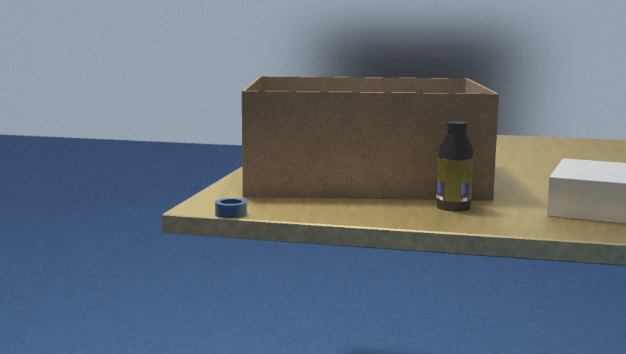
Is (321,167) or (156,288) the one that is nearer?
(321,167)

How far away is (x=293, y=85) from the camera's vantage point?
61.38 inches

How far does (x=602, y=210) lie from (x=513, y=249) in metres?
0.173

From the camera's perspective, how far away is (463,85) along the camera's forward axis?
61.06 inches

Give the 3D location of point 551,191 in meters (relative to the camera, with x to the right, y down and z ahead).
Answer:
(0.348, 0.021, 1.187)

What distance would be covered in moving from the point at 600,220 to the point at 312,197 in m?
0.435

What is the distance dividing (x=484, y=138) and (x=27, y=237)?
2.807m

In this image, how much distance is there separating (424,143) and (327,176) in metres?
0.161

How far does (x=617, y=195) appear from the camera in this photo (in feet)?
3.780

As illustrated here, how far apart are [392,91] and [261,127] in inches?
14.68

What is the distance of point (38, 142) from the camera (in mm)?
6179

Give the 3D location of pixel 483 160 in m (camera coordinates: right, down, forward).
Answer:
(0.269, -0.026, 1.280)

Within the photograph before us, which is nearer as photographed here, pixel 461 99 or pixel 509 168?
pixel 461 99

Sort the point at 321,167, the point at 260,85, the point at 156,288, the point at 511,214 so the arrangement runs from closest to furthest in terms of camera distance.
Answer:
the point at 511,214
the point at 321,167
the point at 260,85
the point at 156,288

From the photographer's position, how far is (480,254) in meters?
1.098

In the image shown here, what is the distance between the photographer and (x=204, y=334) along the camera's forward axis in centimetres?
254.2

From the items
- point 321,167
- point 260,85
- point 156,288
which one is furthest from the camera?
point 156,288

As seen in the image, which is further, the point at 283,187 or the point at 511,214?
the point at 283,187

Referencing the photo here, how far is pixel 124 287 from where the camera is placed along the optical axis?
9.740 ft

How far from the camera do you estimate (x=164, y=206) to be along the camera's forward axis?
165.69 inches

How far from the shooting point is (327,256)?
3369 mm

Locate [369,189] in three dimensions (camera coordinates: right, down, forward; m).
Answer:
(0.090, 0.021, 1.294)

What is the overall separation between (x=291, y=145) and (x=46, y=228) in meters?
2.756
